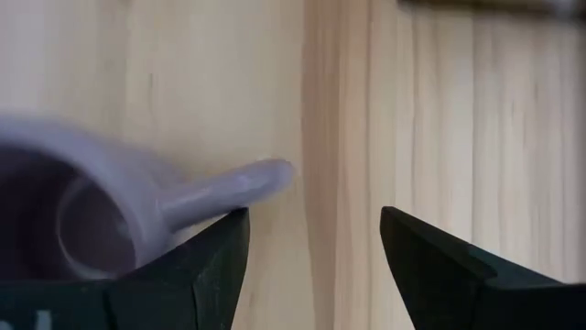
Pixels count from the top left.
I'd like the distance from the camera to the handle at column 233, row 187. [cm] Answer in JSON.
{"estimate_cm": 9.7}
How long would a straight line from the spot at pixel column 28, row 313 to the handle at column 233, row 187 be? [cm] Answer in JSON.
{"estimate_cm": 6.4}
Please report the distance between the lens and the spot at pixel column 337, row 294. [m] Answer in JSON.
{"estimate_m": 0.207}
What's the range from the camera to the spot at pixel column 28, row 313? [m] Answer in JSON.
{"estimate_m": 0.035}
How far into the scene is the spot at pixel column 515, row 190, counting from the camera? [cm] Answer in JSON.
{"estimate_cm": 24.9}
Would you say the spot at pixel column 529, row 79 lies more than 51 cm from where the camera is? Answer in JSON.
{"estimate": false}
